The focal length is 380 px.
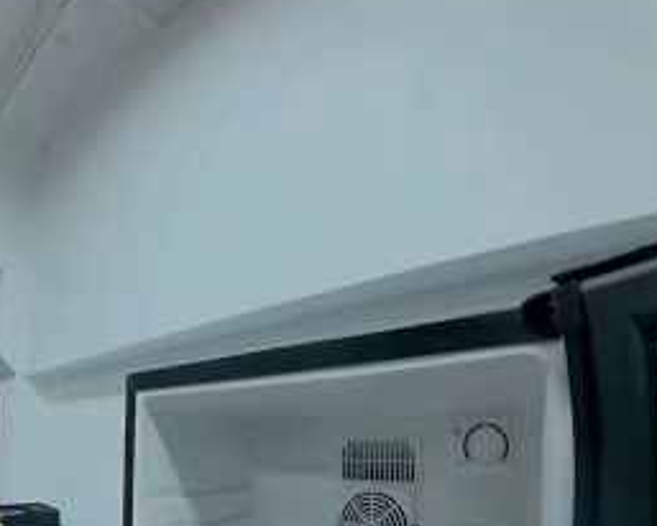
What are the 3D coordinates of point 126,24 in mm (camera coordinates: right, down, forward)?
(-922, -1330, 1810)

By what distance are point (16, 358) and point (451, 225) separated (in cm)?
217.6

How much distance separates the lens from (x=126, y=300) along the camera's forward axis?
4.280 ft

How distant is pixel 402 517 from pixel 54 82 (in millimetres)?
2687

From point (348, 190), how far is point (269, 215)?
0.753 feet

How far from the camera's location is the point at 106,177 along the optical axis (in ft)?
5.482

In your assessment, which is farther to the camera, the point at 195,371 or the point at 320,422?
the point at 320,422

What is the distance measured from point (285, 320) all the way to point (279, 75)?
2.562 feet

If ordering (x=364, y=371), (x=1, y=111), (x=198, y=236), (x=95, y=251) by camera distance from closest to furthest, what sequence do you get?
(x=364, y=371)
(x=198, y=236)
(x=95, y=251)
(x=1, y=111)

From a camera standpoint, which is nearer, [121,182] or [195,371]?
[195,371]

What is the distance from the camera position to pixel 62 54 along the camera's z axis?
1822mm

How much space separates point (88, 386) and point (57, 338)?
0.311 m

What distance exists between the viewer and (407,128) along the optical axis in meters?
0.992

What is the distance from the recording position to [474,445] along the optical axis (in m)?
0.396

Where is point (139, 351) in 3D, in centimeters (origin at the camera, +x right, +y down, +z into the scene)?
(-65.9, 29.9, 124.2)

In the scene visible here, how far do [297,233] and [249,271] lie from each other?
17.0 cm

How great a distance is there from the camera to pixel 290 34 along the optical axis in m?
1.304

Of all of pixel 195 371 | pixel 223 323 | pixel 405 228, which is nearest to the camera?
pixel 195 371

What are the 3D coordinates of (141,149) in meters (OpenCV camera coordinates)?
(-0.754, -0.527, 1.565)

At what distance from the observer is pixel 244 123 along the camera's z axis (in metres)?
1.273

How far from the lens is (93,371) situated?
1442mm

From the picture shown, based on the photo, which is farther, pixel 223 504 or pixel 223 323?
pixel 223 323

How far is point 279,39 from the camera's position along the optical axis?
4.337ft
